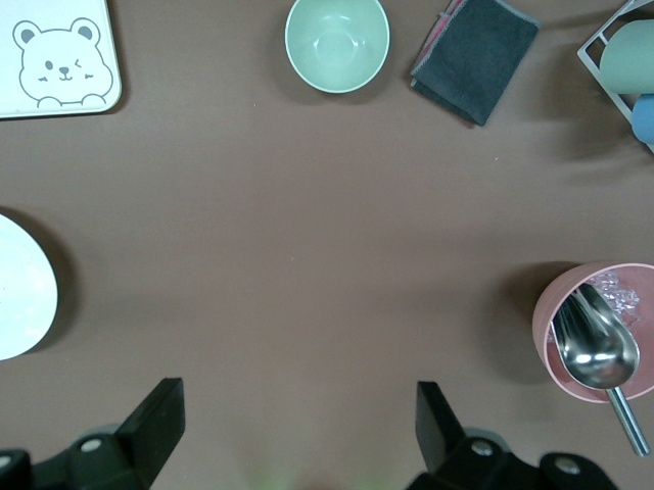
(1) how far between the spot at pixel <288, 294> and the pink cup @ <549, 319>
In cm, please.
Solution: They're about 34.9 cm apart.
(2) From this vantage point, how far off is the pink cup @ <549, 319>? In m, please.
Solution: It's about 0.505 m away.
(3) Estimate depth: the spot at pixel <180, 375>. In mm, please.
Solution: It's about 598 mm away.
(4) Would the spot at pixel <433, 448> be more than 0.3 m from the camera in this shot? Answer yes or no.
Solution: No.
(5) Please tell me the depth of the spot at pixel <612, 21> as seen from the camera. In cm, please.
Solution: It's 49.7 cm away.
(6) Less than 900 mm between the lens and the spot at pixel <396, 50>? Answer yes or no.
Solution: Yes.
